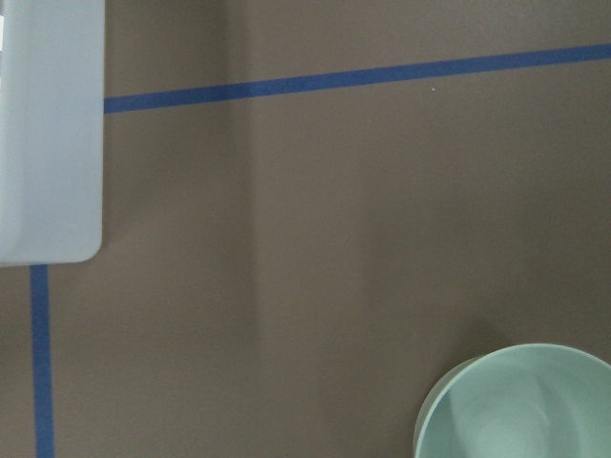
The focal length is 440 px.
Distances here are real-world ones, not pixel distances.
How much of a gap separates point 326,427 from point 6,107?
209 millimetres

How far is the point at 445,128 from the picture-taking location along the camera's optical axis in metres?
0.266

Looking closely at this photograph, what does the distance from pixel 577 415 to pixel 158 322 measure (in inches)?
9.19

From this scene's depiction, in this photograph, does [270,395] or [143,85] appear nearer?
[270,395]

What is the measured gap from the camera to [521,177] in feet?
0.863

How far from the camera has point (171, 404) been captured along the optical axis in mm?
241

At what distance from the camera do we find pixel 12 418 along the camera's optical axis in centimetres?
23.7

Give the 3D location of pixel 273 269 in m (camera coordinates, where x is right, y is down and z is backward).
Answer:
(-0.018, 0.022, -0.252)

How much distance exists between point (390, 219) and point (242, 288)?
0.309 feet

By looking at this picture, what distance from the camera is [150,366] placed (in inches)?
9.58

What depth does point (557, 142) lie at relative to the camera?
266mm

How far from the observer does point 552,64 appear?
0.273 metres

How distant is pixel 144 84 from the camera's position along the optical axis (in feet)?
0.875

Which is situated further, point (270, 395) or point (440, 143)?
point (440, 143)

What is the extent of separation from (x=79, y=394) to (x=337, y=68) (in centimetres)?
23.8

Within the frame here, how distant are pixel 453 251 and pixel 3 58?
230 millimetres

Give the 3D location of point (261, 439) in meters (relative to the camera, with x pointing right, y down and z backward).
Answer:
(-0.024, 0.112, -0.239)

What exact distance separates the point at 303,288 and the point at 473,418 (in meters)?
0.116

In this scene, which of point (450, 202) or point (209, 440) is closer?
point (209, 440)

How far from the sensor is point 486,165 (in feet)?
0.865

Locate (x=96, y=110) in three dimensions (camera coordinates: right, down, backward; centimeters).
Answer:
(-11.8, -6.9, -25.0)
